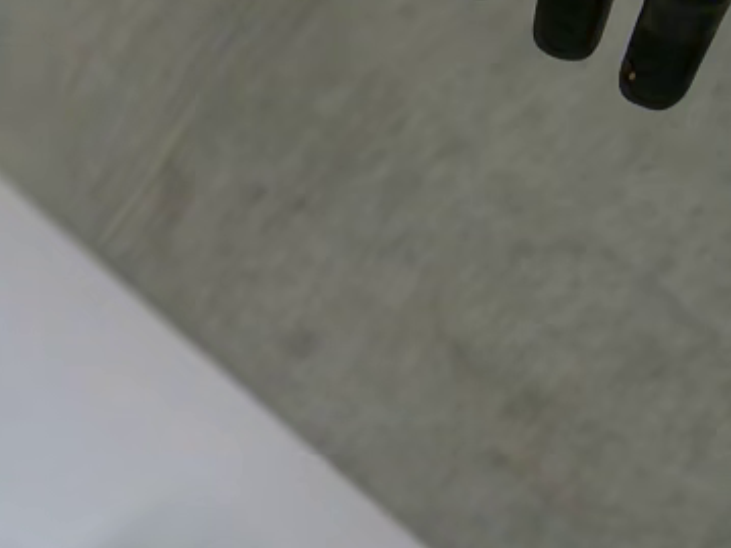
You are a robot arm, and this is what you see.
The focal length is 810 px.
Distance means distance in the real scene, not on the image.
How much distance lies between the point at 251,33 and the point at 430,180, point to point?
20.3 cm
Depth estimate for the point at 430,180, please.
68.1 cm
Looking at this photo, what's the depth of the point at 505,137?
66.4 cm
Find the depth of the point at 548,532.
69.7 cm
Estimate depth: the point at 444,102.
67.1 cm
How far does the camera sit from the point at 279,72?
69.7 cm
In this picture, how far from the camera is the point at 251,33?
69.8 cm
